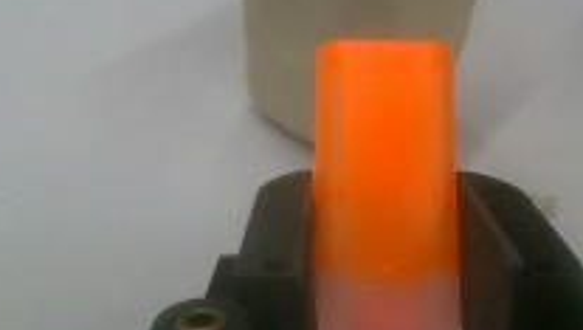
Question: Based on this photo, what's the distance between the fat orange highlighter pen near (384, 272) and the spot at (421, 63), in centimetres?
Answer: About 3.2 centimetres, straight-line.

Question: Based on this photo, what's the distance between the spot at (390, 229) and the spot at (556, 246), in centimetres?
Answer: About 2.3 centimetres, straight-line.

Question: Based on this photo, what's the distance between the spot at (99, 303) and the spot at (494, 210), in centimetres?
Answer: About 17.2 centimetres, straight-line.

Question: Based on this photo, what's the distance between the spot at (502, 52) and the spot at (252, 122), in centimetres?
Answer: About 16.0 centimetres, straight-line.

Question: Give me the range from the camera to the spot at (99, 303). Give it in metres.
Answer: 0.220 metres, roughly.

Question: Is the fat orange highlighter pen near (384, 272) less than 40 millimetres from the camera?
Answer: No

